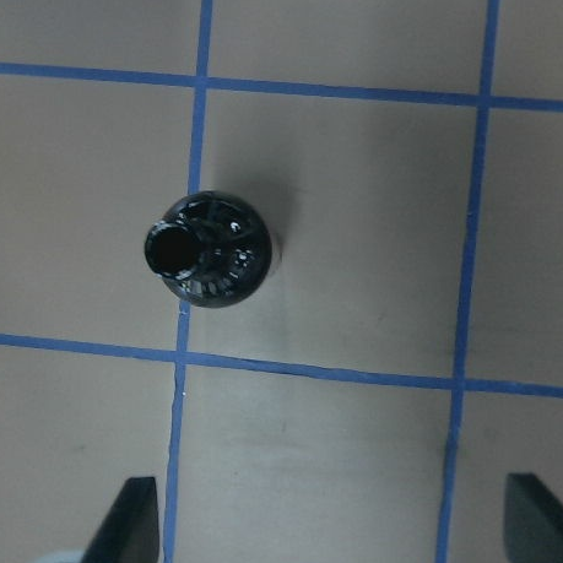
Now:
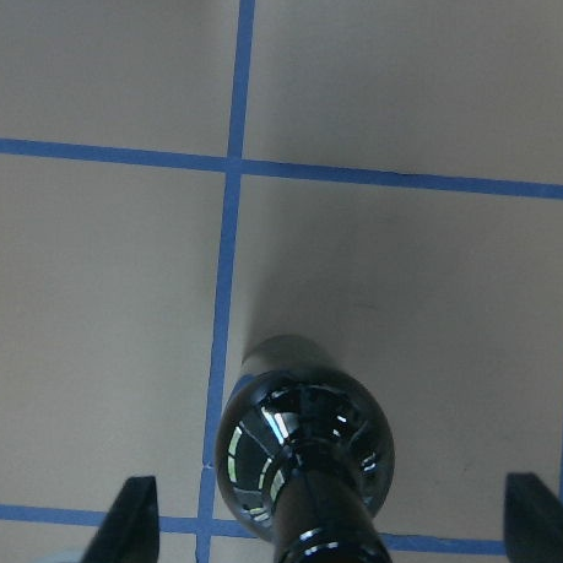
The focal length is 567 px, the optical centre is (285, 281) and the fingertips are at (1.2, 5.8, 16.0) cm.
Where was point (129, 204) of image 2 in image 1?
[123, 112]
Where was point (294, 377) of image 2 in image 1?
[213, 195]
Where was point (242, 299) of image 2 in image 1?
[207, 186]
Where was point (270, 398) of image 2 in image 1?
[188, 207]
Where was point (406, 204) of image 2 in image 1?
[333, 110]
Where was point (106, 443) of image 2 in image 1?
[108, 292]
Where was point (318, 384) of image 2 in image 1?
[227, 202]
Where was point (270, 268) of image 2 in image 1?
[228, 161]
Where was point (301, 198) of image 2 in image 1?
[251, 106]
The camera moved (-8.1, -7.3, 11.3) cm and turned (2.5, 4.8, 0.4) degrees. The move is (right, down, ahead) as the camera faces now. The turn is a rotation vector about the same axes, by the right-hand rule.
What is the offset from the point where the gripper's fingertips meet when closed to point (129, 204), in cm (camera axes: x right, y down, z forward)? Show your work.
In image 1: (123, 112)
Lens distortion: small
Corrected for the turn = (123, 112) rotated by (-2.5, -4.8, -0.4) degrees = (71, 136)
Shift in y = 136 - 204 = -68 px
Pixels from centre = 136 - 281 = -145 px
Depth = (focal length · move down - pixels from centre · move ahead) / shift = (567 · (-7.3) - (-145) · 11.3) / (-68) = (-4139.1 - (-1638.5)) / (-68) = -2500.6 / (-68) = 36.8 cm
Right of the camera = (x - centre x) · depth / focal length = (129 - 285) · 36.8 / 567 = -10.1 cm
Down from the camera = (y - centre y) · depth / focal length = (204 - 281) · 36.8 / 567 = -5.0 cm
From the fingertips = (right, down, depth) - fingertips = (-10.1, -5.0, 36.8) - (1.2, 5.8, 16.0) = (-11.3, -10.8, 20.8) cm
Is that point where the fingertips would close? no
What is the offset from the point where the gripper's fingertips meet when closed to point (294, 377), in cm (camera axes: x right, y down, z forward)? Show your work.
In image 1: (213, 195)
Lens distortion: small
Corrected for the turn = (213, 195) rotated by (-2.5, -4.8, -0.4) degrees = (164, 220)
Shift in y = 220 - 377 = -157 px
Pixels from centre = 220 - 281 = -61 px
Depth = (focal length · move down - pixels from centre · move ahead) / shift = (567 · (-7.3) - (-61) · 11.3) / (-157) = (-4139.1 - (-689.3)) / (-157) = -3449.8 / (-157) = 22.0 cm
Right of the camera = (x - centre x) · depth / focal length = (294 - 285) · 22.0 / 567 = 0.3 cm
Down from the camera = (y - centre y) · depth / focal length = (377 - 281) · 22.0 / 567 = 3.7 cm
From the fingertips = (right, down, depth) - fingertips = (0.3, 3.7, 22.0) - (1.2, 5.8, 16.0) = (-0.9, -2.1, 6.0) cm
Is that point where the fingertips would close? no
